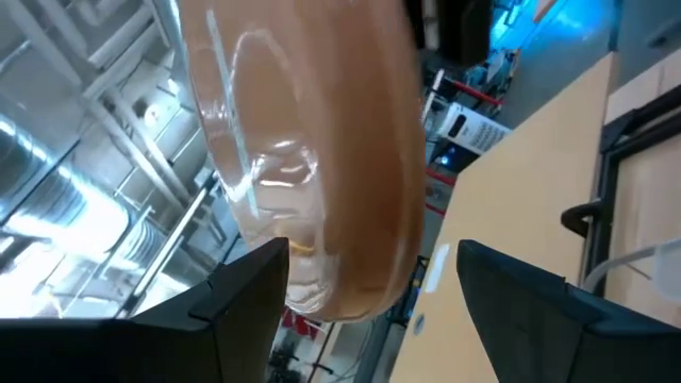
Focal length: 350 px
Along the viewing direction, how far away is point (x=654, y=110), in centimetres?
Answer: Approximately 52.0 cm
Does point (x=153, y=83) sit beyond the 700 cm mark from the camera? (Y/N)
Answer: N
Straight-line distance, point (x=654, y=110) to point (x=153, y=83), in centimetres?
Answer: Approximately 376.9 cm
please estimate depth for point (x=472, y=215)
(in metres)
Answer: Approximately 1.111 m
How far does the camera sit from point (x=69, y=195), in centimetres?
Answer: Approximately 299.9 cm
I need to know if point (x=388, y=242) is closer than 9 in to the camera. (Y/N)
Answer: Y
